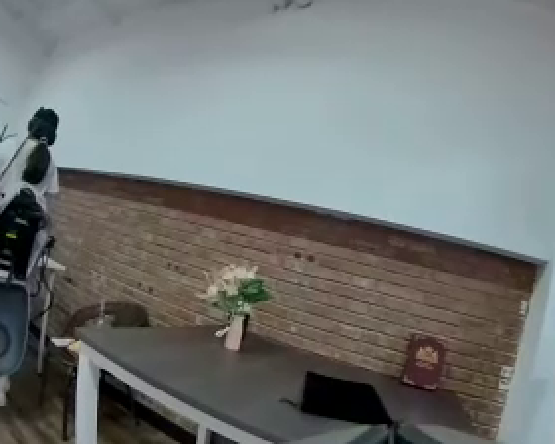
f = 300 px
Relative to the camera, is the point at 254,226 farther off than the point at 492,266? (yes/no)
Yes.
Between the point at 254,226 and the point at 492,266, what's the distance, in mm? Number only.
1237
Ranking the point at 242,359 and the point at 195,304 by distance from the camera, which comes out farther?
point at 195,304
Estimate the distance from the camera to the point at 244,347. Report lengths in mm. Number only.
1185
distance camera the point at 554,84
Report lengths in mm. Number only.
1075
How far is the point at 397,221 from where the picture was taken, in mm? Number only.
1221
